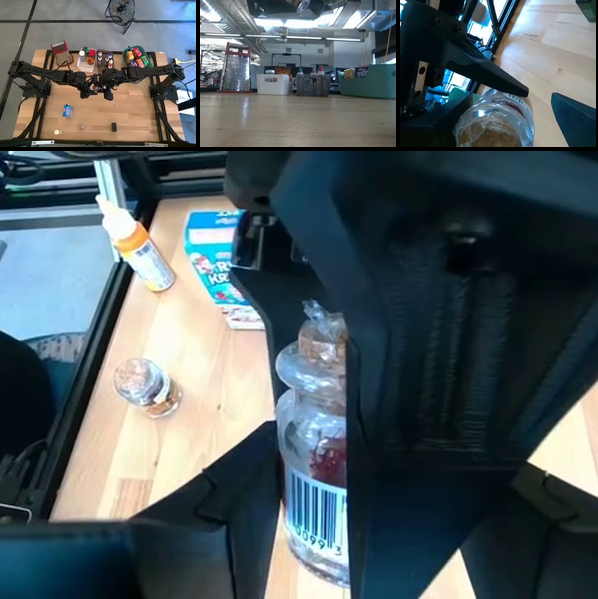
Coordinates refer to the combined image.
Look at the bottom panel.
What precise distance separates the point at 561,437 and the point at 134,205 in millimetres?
568

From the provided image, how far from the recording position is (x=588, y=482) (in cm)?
30.4

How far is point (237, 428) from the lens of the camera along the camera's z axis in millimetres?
385

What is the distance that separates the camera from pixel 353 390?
62 mm

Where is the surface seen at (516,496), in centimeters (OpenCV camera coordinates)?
(3.7, 2.1, 6.6)

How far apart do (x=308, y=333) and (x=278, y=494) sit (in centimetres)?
3.8

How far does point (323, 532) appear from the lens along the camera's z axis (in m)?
0.09

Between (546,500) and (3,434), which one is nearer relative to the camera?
(546,500)

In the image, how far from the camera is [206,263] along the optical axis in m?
0.35

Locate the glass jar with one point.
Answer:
[317, 464]

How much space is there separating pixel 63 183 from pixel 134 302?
0.26 metres

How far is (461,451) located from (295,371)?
37 millimetres

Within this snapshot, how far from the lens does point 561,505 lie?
61 millimetres

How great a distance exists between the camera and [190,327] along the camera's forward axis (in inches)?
17.69

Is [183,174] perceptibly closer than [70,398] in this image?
No

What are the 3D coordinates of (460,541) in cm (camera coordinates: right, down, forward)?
(2.8, 2.9, 6.9)

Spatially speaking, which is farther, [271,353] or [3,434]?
[3,434]

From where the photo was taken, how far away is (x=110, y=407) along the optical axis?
0.42 meters
